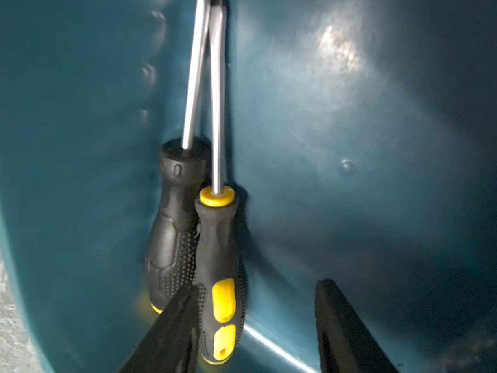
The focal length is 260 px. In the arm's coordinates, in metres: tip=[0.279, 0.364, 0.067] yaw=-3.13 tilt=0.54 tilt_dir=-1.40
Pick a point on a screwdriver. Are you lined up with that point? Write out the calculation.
Screwdriver: at (218, 251)
Spot straight below the gripper: (271, 278)
Gap right in the picture ≈ -0.021 m
Gap up in the picture ≈ 0.014 m
Picture right, in the arm's axes = (cos(yaw), sin(yaw)) = (cos(-3.13), sin(-3.13)) = (-1.000, -0.012)
Picture up, in the arm's axes = (-sin(yaw), cos(yaw)) = (0.012, -1.000)
Move = gap right × picture right + gap up × picture up = -0.021 × (-1.000, -0.012) + 0.014 × (0.012, -1.000) = (0.021, -0.014) m
Goal = tip + move = (0.279, 0.364) + (0.021, -0.014) = (0.300, 0.350) m
Length of the move = √(0.021² + (-0.014)²) = 0.025 m
Lined up (within 0.02 m)? 0.025 ≥ 0.02, so no
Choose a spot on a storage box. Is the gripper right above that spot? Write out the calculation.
Storage box: at (66, 88)
Spot straight below the gripper: (271, 278)
Gap right in the picture ≈ -0.054 m
Gap up in the picture ≈ 0.065 m
Picture right, in the arm's axes = (cos(yaw), sin(yaw)) = (cos(-3.13), sin(-3.13)) = (-1.000, -0.012)
Picture up, in the arm's axes = (-sin(yaw), cos(yaw)) = (0.012, -1.000)
Move = gap right × picture right + gap up × picture up = -0.054 × (-1.000, -0.012) + 0.065 × (0.012, -1.000) = (0.055, -0.064) m
Goal = tip + move = (0.279, 0.364) + (0.055, -0.064) = (0.334, 0.300) m
Length of the move = √(0.055² + (-0.064)²) = 0.084 m
Lined up (within 0.02 m)? 0.084 ≥ 0.02, so no
